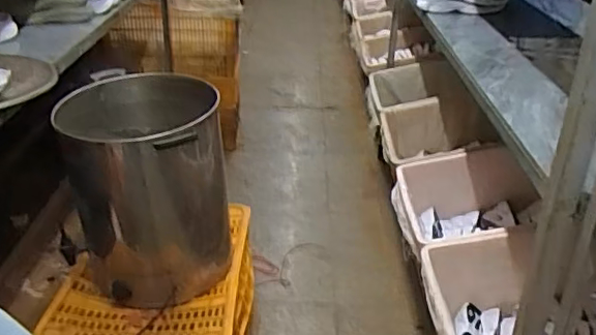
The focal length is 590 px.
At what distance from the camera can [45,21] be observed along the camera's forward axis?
185.6 centimetres

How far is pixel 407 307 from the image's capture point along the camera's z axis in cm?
216.3

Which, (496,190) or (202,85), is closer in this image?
(202,85)

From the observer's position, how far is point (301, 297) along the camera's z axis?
86.10 inches

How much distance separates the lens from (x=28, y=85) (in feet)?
4.329

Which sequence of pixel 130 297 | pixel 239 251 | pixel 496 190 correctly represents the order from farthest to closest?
1. pixel 496 190
2. pixel 239 251
3. pixel 130 297

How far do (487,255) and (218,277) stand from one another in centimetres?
73.4

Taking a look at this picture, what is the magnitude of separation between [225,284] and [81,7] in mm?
995

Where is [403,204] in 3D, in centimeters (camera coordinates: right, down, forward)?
(33.2, 11.6, 188.0)

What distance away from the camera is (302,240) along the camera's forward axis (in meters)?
2.598

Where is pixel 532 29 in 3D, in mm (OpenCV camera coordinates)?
(823, -485, 2088)

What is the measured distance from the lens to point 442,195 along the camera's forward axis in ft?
6.963

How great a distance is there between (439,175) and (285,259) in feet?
2.306

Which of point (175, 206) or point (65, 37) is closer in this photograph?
point (175, 206)

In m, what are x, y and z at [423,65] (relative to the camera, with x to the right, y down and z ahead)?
(0.603, -0.489, 2.853)

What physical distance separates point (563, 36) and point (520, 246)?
2.977 ft

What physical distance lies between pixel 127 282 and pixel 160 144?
17.49 inches

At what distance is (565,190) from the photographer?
945mm

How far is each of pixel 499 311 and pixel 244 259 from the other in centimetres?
74.0

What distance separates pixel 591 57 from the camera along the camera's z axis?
85.8 cm

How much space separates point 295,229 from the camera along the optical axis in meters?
2.627

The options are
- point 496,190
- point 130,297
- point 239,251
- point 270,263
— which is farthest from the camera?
point 270,263

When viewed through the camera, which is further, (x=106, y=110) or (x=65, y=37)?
(x=65, y=37)
